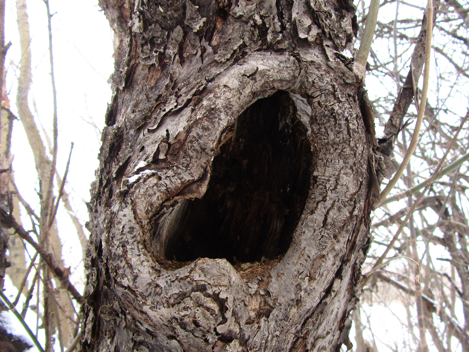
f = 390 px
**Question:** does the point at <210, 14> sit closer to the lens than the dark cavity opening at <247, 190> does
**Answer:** yes

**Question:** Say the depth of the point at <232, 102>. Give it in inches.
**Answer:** Estimated at 7.2 in.

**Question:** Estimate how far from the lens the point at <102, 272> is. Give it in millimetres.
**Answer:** It's roughly 182 mm from the lens.

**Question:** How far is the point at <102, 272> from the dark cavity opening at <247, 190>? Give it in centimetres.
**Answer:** Looks like 12.8 cm.

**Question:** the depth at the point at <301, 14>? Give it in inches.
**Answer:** Roughly 8.1 in from the viewpoint.

